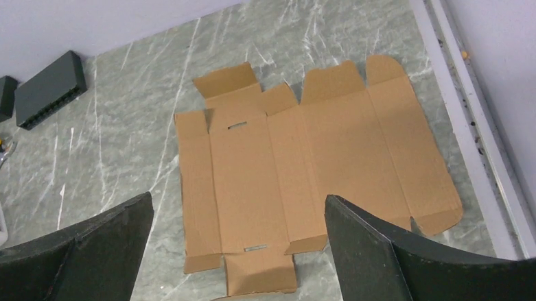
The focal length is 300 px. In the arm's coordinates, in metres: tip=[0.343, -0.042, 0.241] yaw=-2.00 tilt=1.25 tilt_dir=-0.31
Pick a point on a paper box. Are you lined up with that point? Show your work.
Paper box: pixel (276, 152)
Going straight down, the gripper lands at: (314, 243)
Gap right in the image ≈ -0.042 m
Gap up in the image ≈ 0.121 m
Image right, in the arm's axes = (cos(yaw), sin(yaw)) = (cos(-2.00), sin(-2.00)) = (-0.416, -0.909)
Image up, in the arm's axes = (-sin(yaw), cos(yaw)) = (0.909, -0.416)
Move = gap right · image right + gap up · image up = -0.042 · (-0.416, -0.909) + 0.121 · (0.909, -0.416) = (0.127, -0.012) m
New position = tip + move = (0.343, -0.042) + (0.127, -0.012) = (0.470, -0.054) m
Distance to move = √(0.127² + (-0.012)²) = 0.128 m
Lined up (within 0.02 m)? 0.128 ≥ 0.02, so no
